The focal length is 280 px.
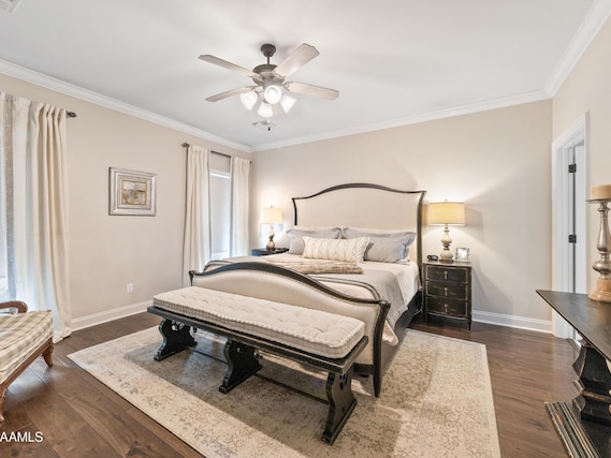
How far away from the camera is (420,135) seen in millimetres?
3950

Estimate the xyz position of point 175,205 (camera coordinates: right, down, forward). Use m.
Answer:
(-1.97, -0.36, 4.12)

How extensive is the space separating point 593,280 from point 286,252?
343 cm

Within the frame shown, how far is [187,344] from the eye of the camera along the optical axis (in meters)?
2.62

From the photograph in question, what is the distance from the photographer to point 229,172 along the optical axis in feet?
16.5

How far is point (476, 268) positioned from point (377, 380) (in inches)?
94.1

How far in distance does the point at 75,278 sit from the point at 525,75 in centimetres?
523

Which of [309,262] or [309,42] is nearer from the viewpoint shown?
[309,42]

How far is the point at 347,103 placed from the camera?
11.5 feet

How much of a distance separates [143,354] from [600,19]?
4.42 meters

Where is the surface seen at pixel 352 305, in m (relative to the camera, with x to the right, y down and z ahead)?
(0.33, 0.55, 2.06)

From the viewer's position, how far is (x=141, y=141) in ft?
12.0

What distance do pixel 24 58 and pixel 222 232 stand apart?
327cm

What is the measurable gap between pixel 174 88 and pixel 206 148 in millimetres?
1470

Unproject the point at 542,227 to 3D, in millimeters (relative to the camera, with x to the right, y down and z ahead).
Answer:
(2662, -13, 3317)

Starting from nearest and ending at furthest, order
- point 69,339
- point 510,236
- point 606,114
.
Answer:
point 606,114, point 69,339, point 510,236

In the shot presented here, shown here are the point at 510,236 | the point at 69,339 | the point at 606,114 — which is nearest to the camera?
the point at 606,114

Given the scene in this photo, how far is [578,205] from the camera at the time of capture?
2993mm

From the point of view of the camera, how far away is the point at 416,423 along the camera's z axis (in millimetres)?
1762

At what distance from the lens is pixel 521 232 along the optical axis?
341 centimetres

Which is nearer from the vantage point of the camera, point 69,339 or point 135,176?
point 69,339

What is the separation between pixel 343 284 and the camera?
225 centimetres

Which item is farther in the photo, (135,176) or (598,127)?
(135,176)
